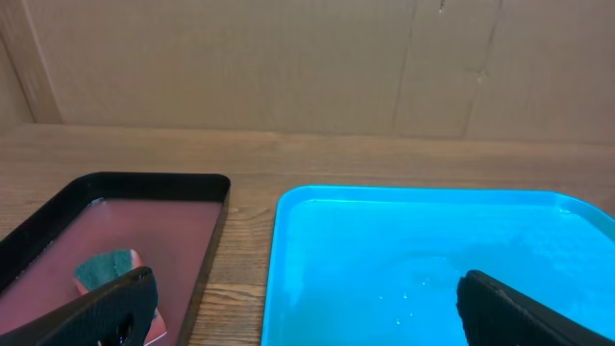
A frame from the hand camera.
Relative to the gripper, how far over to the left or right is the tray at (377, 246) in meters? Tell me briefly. Approximately 0.076m to the right.
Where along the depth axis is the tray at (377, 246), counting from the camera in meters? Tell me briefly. Approximately 0.344m.
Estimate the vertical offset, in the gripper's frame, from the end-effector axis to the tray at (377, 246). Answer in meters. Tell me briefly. You'd move 0.151m down.
